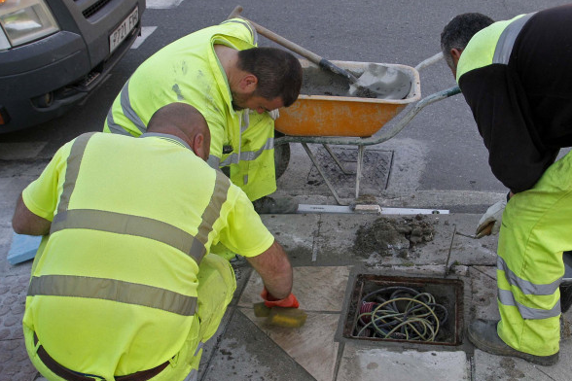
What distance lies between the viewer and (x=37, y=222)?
8.00 feet

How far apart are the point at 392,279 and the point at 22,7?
306 centimetres

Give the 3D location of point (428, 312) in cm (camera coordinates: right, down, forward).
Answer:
(77, 66, 319)

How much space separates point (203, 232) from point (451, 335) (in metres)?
1.60

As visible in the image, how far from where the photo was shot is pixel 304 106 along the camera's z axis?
360cm

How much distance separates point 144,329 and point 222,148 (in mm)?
1324

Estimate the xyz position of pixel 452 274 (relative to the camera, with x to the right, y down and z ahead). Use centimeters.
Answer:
(95, 48, 338)

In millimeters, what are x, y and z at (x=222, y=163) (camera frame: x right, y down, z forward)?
(-362, -152, 3519)

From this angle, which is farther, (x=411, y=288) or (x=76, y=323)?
(x=411, y=288)

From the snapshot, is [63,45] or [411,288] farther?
[63,45]

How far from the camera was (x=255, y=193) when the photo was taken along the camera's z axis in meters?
3.95

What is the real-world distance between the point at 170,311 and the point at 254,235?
44 cm

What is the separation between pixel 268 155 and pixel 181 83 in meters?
0.89

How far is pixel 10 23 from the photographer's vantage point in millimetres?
4216

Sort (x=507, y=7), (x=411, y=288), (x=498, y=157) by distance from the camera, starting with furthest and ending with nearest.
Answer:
(x=507, y=7) → (x=411, y=288) → (x=498, y=157)

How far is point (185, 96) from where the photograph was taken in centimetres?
305

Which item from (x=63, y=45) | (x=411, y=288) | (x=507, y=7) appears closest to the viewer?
(x=411, y=288)

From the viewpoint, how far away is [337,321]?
10.3ft

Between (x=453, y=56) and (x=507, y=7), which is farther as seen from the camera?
(x=507, y=7)

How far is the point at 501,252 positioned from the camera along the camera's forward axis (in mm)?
2730

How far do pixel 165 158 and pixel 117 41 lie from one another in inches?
128

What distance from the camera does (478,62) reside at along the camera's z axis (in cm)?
246

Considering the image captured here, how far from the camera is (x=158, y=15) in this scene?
7516mm
